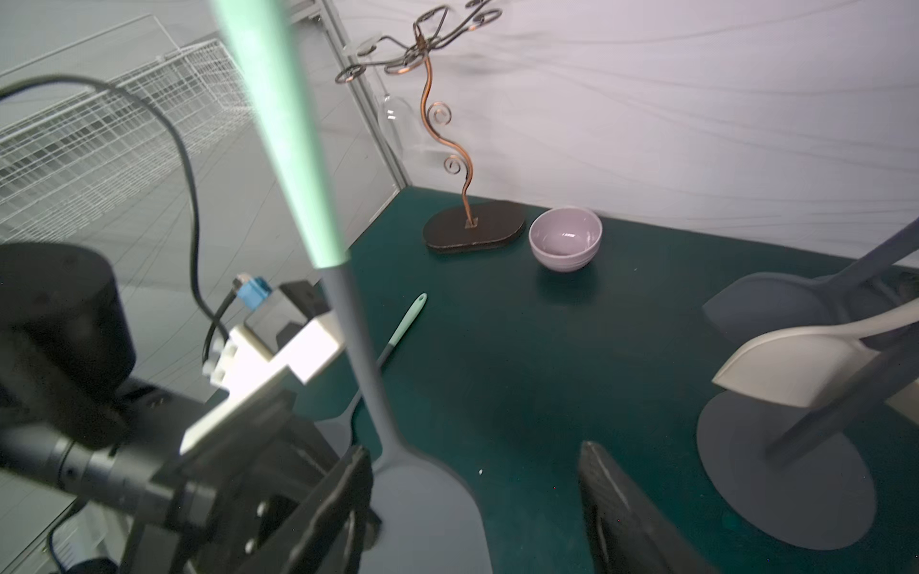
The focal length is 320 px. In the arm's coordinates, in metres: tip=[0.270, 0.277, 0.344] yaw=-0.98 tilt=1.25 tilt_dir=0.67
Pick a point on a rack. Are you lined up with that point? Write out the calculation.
Rack: at (780, 477)
Going straight down, the gripper lands: below the picture
Error right in the picture ≈ 0.243 m
Error up in the picture ≈ 0.068 m
Picture right, in the arm's axes = (cos(yaw), sin(yaw)) = (cos(-0.98), sin(-0.98)) = (0.557, -0.830)
Picture up, in the arm's axes = (-sin(yaw), cos(yaw)) = (0.830, 0.557)
Move = error right · picture right + error up · picture up = 0.243 · (0.557, -0.830) + 0.068 · (0.830, 0.557) = (0.192, -0.164) m
Goal = tip + move = (0.270, 0.277) + (0.192, -0.164) = (0.462, 0.113) m
Length of the move = √(0.192² + (-0.164)²) = 0.253 m
Lined up (within 0.02 m)? 0.253 ≥ 0.02, so no
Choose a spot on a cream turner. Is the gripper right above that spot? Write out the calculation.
Cream turner: at (796, 367)
Going straight down, the gripper lands: below the picture
Error right in the picture ≈ 0.221 m
Error up in the picture ≈ 0.105 m
Picture right, in the arm's axes = (cos(yaw), sin(yaw)) = (cos(-0.98), sin(-0.98)) = (0.557, -0.830)
Picture up, in the arm's axes = (-sin(yaw), cos(yaw)) = (0.830, 0.557)
Move = error right · picture right + error up · picture up = 0.221 · (0.557, -0.830) + 0.105 · (0.830, 0.557) = (0.210, -0.125) m
Goal = tip + move = (0.270, 0.277) + (0.210, -0.125) = (0.480, 0.152) m
Length of the move = √(0.210² + (-0.125)²) = 0.244 m
Lined up (within 0.02 m)? 0.244 ≥ 0.02, so no
